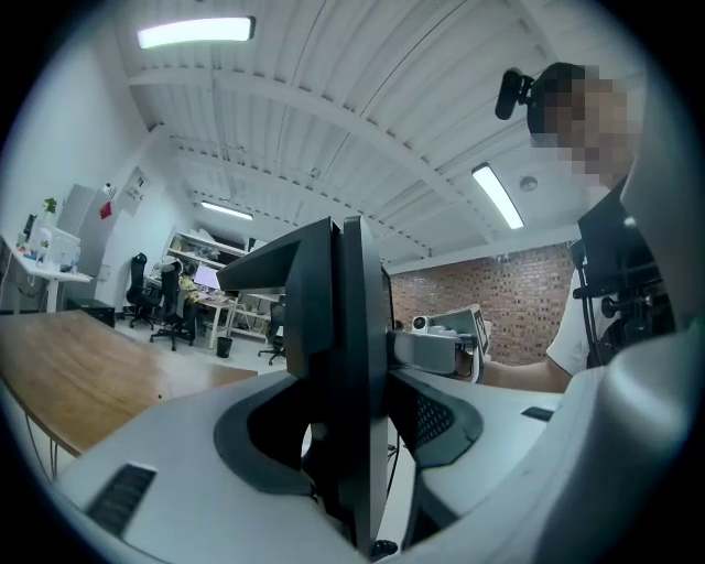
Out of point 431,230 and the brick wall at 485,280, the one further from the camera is point 431,230.
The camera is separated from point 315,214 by 3.17 m.
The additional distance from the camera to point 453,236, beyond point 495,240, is 0.48 m.
